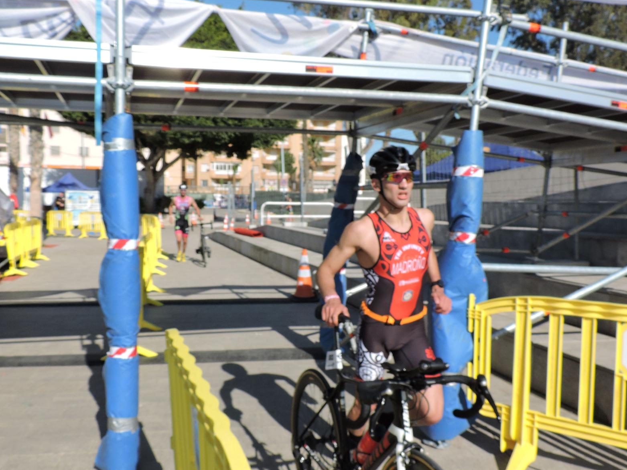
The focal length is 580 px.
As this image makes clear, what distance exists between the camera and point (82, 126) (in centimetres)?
515

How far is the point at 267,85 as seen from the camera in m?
5.11

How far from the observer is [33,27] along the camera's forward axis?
429 cm

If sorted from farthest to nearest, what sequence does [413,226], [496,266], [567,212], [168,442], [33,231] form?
[33,231] > [567,212] > [496,266] > [168,442] > [413,226]

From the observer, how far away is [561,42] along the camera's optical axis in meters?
6.35

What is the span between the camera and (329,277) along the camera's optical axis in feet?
10.9

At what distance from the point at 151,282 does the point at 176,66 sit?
26.4 ft

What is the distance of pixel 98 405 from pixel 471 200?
150 inches

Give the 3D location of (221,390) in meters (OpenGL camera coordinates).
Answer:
(-0.92, -1.56, -5.71)

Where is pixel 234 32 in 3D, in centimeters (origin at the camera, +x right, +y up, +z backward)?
(-68, 175, -498)

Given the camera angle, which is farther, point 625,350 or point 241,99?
point 241,99

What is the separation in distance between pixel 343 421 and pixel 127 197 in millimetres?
2070

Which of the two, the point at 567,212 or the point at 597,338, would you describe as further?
the point at 567,212

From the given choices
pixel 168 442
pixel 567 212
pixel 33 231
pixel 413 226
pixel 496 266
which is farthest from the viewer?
pixel 33 231

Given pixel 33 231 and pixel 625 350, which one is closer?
pixel 625 350

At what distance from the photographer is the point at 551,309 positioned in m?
4.35

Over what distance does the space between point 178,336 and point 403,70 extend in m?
2.88

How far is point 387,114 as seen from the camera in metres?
6.44

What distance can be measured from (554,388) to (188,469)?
291cm

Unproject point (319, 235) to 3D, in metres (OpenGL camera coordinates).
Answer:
(0.17, -0.01, -15.54)

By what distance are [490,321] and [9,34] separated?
4.30 metres

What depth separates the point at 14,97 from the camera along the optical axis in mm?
5689

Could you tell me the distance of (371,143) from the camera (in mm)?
44319
